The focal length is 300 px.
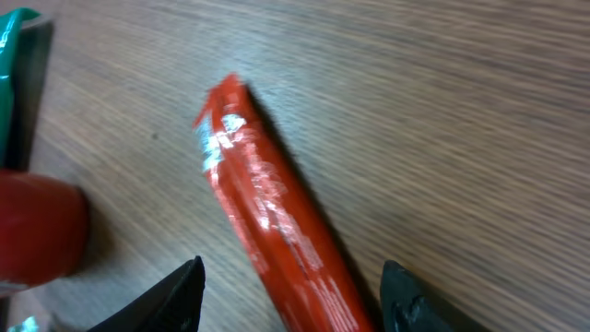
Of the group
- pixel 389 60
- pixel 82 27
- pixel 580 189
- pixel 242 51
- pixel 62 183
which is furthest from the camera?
pixel 82 27

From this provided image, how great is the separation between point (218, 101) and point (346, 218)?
0.220 ft

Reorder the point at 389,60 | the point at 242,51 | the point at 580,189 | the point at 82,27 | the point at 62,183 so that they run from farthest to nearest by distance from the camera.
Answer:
the point at 82,27, the point at 62,183, the point at 242,51, the point at 389,60, the point at 580,189

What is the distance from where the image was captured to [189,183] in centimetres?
13.9

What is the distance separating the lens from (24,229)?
0.13 metres

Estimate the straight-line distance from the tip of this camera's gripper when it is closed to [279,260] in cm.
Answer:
0.7

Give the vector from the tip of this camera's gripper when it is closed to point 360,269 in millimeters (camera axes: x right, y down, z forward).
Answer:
(24, 2, 9)

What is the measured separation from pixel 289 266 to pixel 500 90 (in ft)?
0.29

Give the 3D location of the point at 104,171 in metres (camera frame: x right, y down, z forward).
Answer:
(-0.103, 0.004, 0.164)

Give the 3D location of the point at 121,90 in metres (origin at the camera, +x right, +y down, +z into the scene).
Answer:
(-0.097, -0.042, 0.169)

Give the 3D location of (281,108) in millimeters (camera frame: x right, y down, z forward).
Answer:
(-4, -24, 127)

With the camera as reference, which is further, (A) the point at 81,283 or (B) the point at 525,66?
(A) the point at 81,283

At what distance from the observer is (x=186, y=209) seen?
13.7 cm

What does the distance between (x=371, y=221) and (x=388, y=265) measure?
18 millimetres

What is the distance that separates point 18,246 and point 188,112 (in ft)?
0.31

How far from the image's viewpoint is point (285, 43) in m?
0.13

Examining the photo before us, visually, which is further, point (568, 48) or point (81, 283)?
point (81, 283)

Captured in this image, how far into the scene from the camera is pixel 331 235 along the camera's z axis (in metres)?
0.11

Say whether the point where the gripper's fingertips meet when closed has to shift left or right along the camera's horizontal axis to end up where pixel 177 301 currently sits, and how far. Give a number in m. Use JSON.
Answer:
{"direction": "left", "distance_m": 0.028}

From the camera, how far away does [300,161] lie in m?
0.12

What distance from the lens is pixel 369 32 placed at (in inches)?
4.60

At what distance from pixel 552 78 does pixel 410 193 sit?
5.5 cm

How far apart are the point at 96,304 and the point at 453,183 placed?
0.568ft

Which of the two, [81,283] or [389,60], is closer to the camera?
[389,60]

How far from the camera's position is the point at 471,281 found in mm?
91

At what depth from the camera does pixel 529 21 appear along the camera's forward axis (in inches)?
3.78

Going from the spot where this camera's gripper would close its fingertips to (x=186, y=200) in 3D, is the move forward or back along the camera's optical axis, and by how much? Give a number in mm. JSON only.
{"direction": "forward", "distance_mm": 43}
